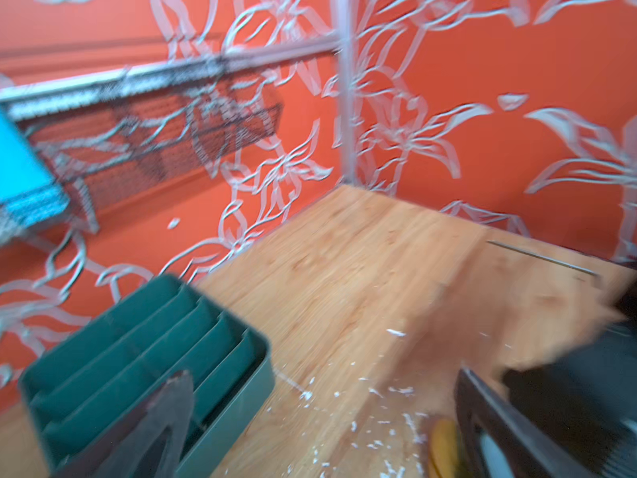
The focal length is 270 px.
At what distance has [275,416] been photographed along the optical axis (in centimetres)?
38.7

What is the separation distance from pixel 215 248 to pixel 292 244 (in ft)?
0.630

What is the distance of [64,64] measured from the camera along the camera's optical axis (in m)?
0.372

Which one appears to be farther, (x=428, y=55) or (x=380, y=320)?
(x=428, y=55)

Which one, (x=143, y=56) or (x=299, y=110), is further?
(x=299, y=110)

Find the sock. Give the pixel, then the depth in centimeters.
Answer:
(442, 442), 34.0 centimeters

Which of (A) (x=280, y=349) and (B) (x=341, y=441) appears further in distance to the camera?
(A) (x=280, y=349)

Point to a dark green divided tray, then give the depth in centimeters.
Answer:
[138, 351], 44.7 centimeters

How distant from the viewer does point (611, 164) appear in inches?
19.96

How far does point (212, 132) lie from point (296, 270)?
334mm

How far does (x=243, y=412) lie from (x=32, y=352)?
1.338ft

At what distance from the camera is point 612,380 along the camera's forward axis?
142 millimetres

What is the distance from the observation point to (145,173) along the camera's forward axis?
1.653 feet

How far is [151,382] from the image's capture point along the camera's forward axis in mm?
415

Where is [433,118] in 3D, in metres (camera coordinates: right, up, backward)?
(0.296, 0.291, -0.681)

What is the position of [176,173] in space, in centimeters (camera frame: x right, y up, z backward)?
(-28.9, 12.7, -54.6)

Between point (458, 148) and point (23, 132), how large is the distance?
83.1 cm

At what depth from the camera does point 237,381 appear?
1.330ft

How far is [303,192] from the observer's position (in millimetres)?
830
